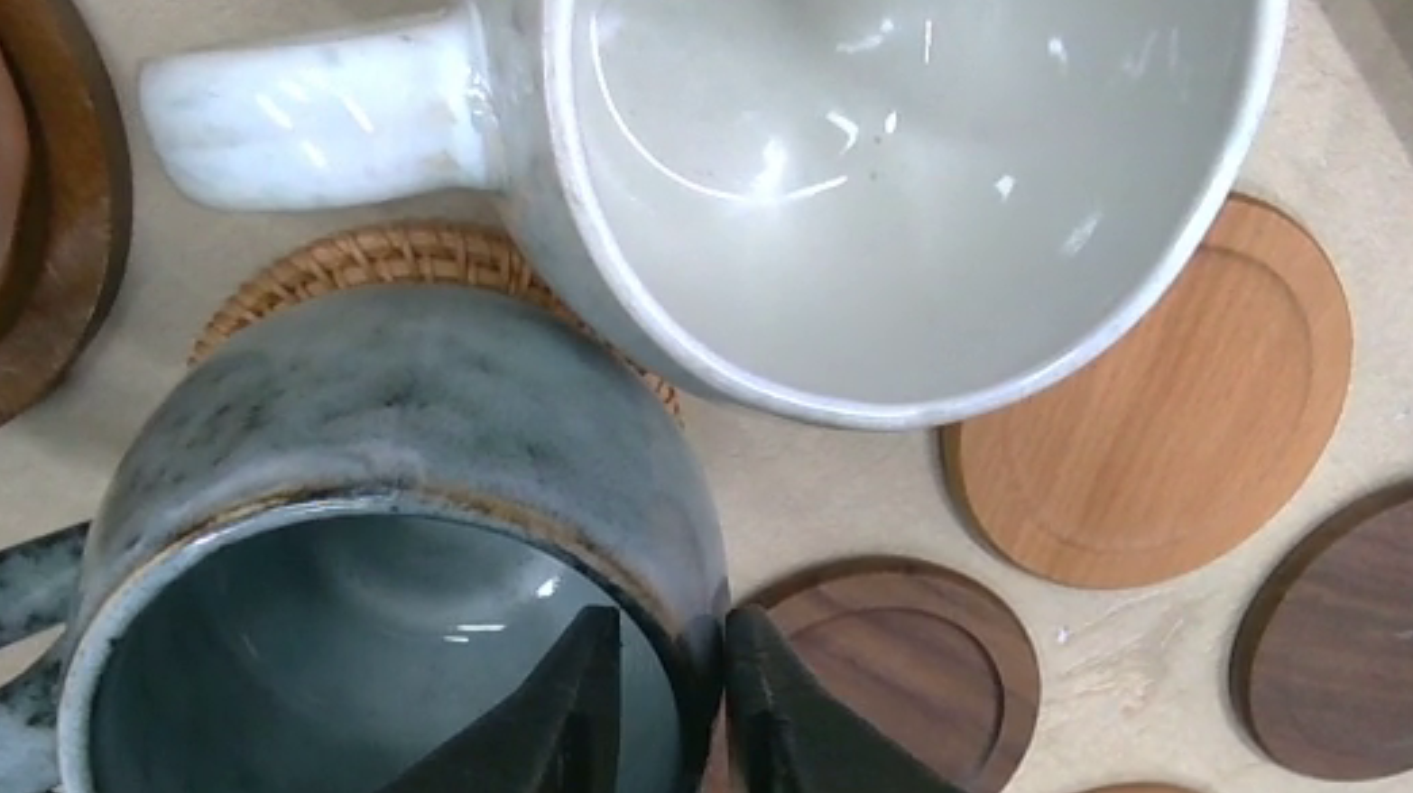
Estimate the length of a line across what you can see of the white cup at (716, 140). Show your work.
Actual size ≈ 11.6 cm
Opposite edges: (152, 140), (1251, 140)
Size in the image = 1251 − 152 = 1099 px
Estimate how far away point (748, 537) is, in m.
0.233
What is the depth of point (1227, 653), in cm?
26.8
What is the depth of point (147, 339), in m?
0.196
